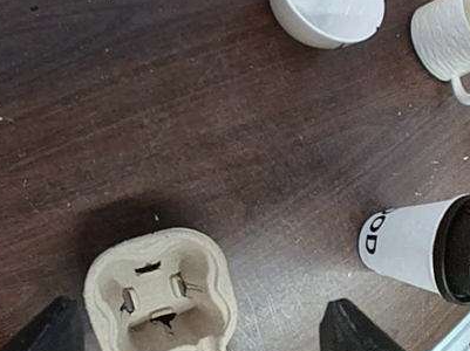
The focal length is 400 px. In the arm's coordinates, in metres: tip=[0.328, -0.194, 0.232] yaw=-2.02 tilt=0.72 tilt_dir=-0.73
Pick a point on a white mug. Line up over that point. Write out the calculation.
White mug: at (458, 31)
Where the gripper would land: (141, 258)
Error right in the picture ≈ 0.321 m
Error up in the picture ≈ 0.211 m
Picture right, in the arm's axes = (cos(yaw), sin(yaw)) = (cos(-2.02), sin(-2.02)) = (-0.434, -0.901)
Picture up, in the arm's axes = (-sin(yaw), cos(yaw)) = (0.901, -0.434)
Move = error right * picture right + error up * picture up = 0.321 * (-0.434, -0.901) + 0.211 * (0.901, -0.434) = (0.051, -0.381) m
Goal = tip + move = (0.328, -0.194) + (0.051, -0.381) = (0.379, -0.575) m
Length of the move = sqrt(0.051^2 + (-0.381)^2) = 0.384 m
Lined up to begin with (within 0.02 m)? 0.384 >= 0.02, so no
